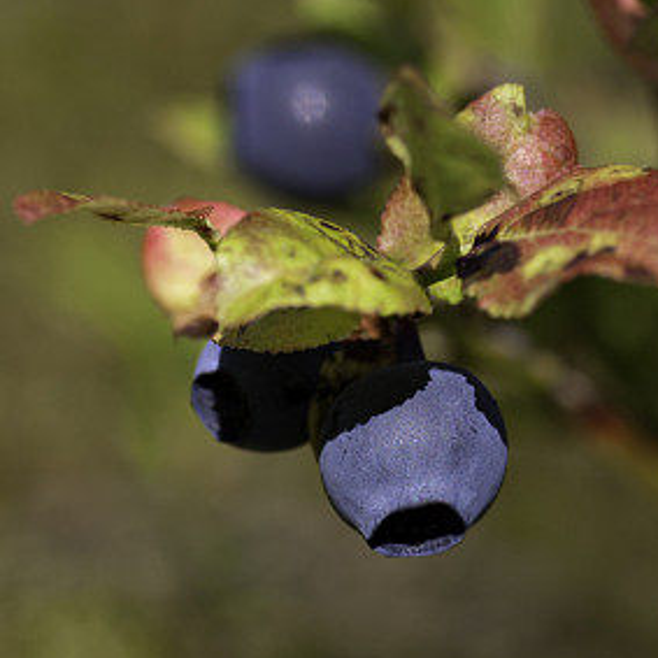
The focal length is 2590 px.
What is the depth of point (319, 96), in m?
0.13
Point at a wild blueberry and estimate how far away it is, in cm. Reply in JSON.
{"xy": [412, 456], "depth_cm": 9.6}
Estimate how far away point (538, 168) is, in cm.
10.0
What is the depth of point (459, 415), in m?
0.10
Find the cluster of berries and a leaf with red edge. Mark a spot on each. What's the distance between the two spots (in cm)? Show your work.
Cluster of berries: pixel (349, 387), depth: about 10.1 cm
Leaf with red edge: pixel (603, 240), depth: about 9.4 cm
Difference in the image plane: about 1.2 cm
Depth difference = 10.1 - 9.4 = 0.7 cm
Total distance = sqrt(difference in the image plane^2 + depth difference^2) = sqrt(1.2^2 + 0.7^2) = 1.4 cm
